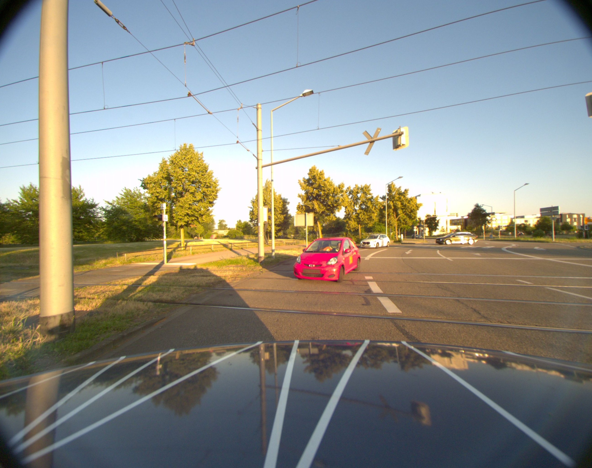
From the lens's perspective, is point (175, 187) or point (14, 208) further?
point (14, 208)

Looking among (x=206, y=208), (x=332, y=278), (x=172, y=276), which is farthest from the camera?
(x=206, y=208)

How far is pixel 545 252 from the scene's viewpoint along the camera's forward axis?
14687mm

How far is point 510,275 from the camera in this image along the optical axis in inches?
299

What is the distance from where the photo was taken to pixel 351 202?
29523 millimetres

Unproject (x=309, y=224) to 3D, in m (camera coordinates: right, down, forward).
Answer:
(1.10, -1.03, 18.55)

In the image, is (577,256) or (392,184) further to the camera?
(392,184)

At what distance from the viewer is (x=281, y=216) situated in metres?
27.6

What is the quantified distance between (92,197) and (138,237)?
8984mm

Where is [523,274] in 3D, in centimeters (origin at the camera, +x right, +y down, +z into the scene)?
(831, 139, 764)

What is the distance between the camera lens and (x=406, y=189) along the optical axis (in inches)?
1371

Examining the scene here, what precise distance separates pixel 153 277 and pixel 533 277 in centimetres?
1447

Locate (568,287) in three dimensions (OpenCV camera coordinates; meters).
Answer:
(7.53, 1.42, 5.78)

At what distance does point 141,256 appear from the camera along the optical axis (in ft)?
51.5

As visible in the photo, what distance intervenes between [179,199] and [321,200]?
13.9m

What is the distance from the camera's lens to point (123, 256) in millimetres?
12583

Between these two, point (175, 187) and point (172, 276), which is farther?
point (175, 187)

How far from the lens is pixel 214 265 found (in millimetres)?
11399

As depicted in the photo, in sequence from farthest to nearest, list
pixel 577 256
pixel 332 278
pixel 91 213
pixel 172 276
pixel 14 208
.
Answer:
pixel 91 213
pixel 14 208
pixel 577 256
pixel 172 276
pixel 332 278

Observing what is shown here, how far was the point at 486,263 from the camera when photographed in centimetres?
1040

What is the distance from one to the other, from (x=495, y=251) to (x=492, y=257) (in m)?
5.13

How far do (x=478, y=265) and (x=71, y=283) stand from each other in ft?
57.4

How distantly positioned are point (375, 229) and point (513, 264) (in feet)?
142
